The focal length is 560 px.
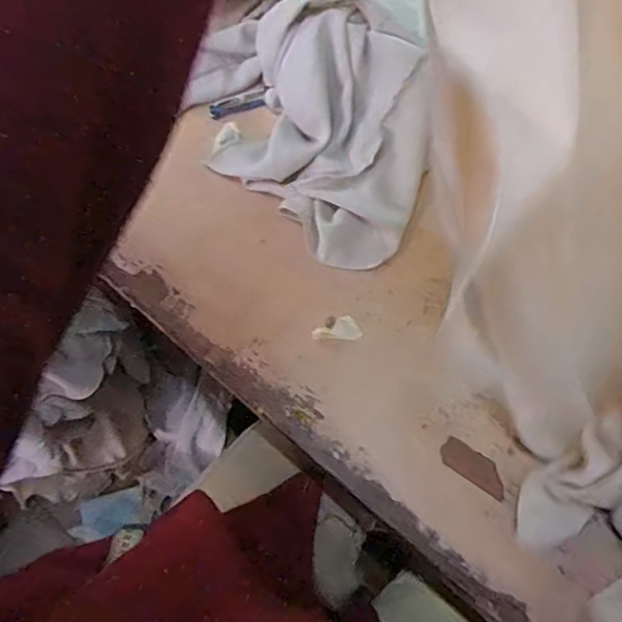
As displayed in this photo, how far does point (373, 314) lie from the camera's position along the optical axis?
0.49 metres

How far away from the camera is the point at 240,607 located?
497mm

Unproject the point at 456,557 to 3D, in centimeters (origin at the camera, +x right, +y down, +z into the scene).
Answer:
(10.4, 17.7, 40.1)

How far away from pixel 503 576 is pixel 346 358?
196 millimetres

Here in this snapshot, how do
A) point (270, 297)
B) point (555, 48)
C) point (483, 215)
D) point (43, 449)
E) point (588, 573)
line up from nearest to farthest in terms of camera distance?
point (555, 48) < point (483, 215) < point (588, 573) < point (270, 297) < point (43, 449)

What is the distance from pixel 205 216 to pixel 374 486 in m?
0.28

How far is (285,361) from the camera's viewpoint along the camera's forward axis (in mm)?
467

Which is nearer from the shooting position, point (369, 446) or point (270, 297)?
point (369, 446)

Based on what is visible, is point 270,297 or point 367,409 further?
point 270,297

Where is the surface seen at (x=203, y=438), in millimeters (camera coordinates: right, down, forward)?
(-193, 228, 1005)

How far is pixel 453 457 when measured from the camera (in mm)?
434

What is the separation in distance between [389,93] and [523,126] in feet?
0.91

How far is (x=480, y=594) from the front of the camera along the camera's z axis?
396 millimetres

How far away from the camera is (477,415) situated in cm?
45.0

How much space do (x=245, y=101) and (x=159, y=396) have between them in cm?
57.1

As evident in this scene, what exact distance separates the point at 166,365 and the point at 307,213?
0.54 m

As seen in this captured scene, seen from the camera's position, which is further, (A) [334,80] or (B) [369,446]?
(A) [334,80]

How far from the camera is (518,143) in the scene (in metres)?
0.29

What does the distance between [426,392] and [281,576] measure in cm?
23.1

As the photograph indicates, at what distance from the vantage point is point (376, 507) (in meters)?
0.42

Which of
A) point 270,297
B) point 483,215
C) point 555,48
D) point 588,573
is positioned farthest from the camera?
point 270,297

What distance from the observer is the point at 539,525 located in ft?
1.34

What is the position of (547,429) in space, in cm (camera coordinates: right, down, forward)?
(17.5, 8.8, 41.6)
